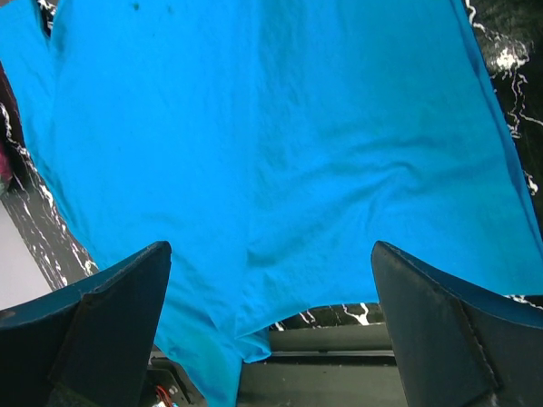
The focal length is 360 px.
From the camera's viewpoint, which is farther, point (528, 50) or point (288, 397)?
point (288, 397)

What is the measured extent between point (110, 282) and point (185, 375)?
52.3 centimetres

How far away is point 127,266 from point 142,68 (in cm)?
30.6

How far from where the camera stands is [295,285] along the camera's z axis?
1.120ft

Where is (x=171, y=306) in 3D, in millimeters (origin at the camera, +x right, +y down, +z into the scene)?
(-137, 141, 487)

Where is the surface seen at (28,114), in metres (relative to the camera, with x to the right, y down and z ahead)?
(-0.369, -0.135, 0.537)

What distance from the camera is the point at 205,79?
1.041 ft

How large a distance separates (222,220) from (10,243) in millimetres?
663

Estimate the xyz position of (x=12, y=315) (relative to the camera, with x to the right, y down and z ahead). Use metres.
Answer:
(-0.054, 0.023, 0.073)

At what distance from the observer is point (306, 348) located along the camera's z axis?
0.381 m

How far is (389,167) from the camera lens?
250 mm

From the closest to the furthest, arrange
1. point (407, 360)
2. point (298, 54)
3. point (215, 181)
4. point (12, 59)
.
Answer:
1. point (407, 360)
2. point (298, 54)
3. point (215, 181)
4. point (12, 59)

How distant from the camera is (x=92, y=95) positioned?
42.4 centimetres

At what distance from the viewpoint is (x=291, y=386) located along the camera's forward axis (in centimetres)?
40.8

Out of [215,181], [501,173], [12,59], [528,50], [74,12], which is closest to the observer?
[528,50]

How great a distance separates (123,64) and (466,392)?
0.402 meters

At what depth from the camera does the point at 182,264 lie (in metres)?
0.438

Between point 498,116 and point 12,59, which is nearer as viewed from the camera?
point 498,116

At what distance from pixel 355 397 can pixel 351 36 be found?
32.9cm

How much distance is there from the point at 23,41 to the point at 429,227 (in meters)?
0.548

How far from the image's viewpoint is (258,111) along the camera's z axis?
297 millimetres

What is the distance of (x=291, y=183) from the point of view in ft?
0.996

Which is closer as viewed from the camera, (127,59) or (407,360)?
(407,360)
